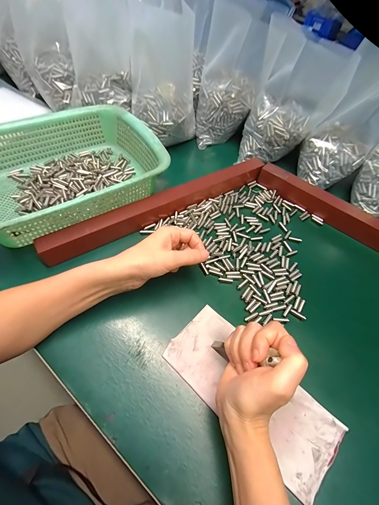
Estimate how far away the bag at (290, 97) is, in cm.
43.6
